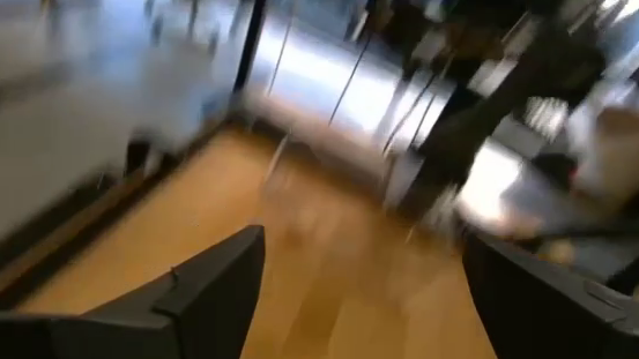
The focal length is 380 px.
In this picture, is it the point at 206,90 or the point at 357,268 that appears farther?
the point at 206,90

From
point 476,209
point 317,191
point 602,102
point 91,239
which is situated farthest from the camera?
point 602,102

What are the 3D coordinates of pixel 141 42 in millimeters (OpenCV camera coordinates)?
(-1203, -930, 2549)

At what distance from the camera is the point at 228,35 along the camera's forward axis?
306.6 cm

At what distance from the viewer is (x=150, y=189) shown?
512 millimetres

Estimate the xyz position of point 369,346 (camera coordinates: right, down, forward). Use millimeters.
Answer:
(61, 205, 454)

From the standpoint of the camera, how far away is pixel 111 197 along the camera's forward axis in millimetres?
479

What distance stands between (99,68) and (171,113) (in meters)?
0.537

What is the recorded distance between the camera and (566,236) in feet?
1.941

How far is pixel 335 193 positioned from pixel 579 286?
1.923 ft

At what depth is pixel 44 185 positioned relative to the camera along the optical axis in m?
1.484

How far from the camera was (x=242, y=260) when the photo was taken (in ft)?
0.280

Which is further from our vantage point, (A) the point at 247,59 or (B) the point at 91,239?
(A) the point at 247,59

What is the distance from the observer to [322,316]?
462mm

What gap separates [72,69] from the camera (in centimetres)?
208.0

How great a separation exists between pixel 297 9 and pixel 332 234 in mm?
2780

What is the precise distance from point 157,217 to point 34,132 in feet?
5.229

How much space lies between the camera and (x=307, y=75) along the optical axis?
110.52 inches

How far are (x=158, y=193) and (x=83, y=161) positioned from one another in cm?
137.5

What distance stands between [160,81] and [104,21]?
2.500 ft

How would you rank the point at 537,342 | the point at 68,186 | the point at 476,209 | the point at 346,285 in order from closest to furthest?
the point at 537,342
the point at 346,285
the point at 476,209
the point at 68,186

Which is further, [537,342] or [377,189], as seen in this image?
[377,189]

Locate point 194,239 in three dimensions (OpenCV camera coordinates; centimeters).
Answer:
(-15.9, 7.7, 48.3)
